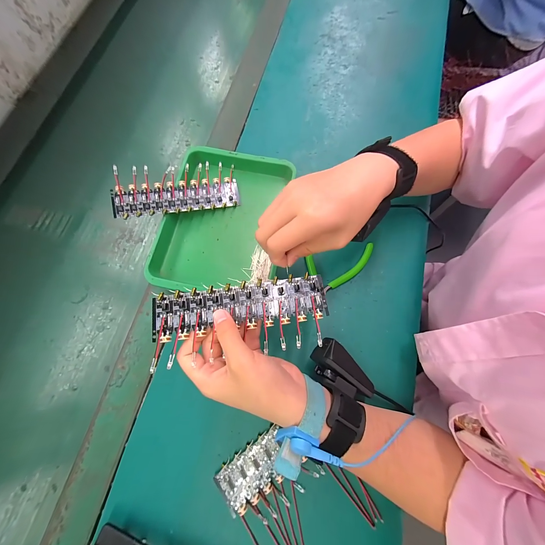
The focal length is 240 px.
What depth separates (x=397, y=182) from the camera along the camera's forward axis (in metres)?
0.220

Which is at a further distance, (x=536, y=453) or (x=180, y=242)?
(x=180, y=242)

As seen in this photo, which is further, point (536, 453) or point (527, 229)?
point (527, 229)

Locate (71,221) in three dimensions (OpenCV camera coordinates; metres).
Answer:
(-0.312, -0.079, 0.373)

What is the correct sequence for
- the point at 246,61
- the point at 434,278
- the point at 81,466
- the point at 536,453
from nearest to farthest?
the point at 536,453 → the point at 81,466 → the point at 434,278 → the point at 246,61

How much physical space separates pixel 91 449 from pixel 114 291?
184 millimetres

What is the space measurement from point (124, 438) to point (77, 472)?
0.058 metres

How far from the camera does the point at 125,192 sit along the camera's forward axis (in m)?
0.314

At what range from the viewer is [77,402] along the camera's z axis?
0.745m

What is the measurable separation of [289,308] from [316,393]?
0.076 metres

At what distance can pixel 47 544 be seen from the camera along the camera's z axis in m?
0.243

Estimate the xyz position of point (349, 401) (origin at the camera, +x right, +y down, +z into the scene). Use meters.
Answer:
(0.068, 0.113, 0.211)

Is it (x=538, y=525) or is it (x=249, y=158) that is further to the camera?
(x=249, y=158)

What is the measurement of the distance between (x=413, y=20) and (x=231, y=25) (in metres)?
0.425

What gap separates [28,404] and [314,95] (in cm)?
103.8

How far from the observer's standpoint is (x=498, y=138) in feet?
0.743

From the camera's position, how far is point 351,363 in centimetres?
24.9

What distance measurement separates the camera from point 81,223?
36.7 centimetres

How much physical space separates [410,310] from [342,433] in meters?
0.184

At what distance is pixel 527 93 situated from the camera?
21.1 centimetres

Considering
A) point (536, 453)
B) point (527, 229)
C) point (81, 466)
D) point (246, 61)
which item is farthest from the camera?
point (246, 61)

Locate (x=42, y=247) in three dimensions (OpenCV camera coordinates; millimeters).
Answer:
(-350, -38, 365)

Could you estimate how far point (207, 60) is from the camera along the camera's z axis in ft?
1.507
